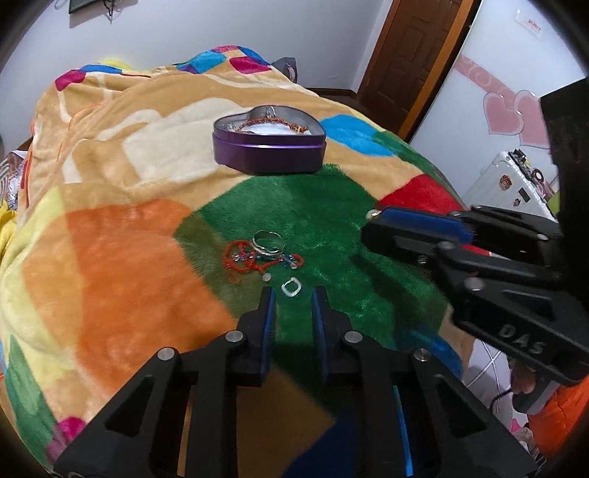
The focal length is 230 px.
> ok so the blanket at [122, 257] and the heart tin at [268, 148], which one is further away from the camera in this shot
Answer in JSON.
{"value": "heart tin"}
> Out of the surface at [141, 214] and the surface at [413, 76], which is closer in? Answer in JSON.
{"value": "surface at [141, 214]"}
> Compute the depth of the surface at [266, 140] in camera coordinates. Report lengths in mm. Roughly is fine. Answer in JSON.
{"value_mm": 162}
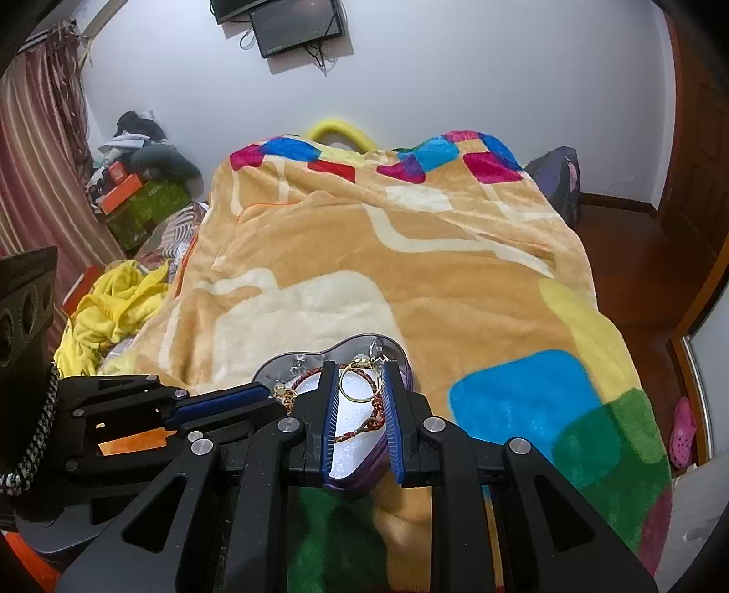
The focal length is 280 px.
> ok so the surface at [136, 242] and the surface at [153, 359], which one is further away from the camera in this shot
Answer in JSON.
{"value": "surface at [136, 242]"}
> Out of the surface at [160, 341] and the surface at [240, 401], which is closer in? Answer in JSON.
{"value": "surface at [240, 401]"}
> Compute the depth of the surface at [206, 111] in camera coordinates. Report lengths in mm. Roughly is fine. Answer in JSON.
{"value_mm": 1143}
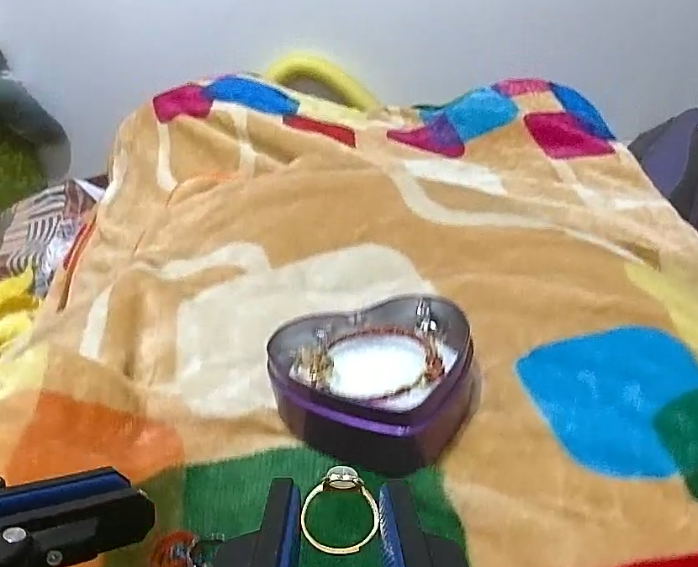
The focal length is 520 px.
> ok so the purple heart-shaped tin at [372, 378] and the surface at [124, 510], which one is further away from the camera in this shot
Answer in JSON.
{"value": "purple heart-shaped tin at [372, 378]"}
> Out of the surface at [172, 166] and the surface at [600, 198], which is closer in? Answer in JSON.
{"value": "surface at [600, 198]"}
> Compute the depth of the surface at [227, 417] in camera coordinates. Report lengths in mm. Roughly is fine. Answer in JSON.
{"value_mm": 252}
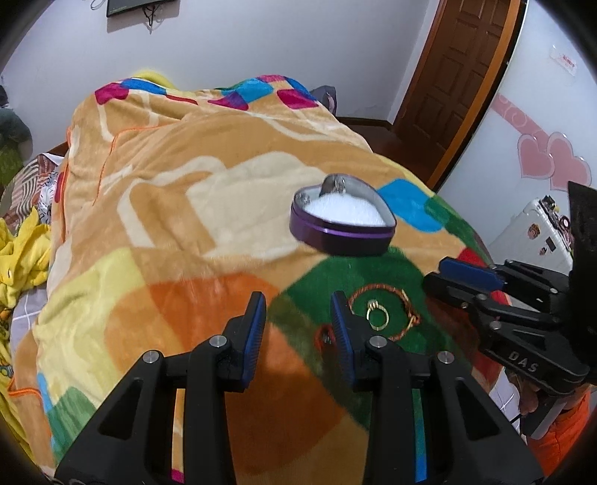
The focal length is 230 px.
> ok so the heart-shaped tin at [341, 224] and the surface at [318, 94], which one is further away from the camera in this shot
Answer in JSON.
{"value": "surface at [318, 94]"}
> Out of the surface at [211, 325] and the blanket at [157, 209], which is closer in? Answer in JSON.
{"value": "surface at [211, 325]"}
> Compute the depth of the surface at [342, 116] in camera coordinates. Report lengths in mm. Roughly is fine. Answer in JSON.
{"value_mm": 1755}
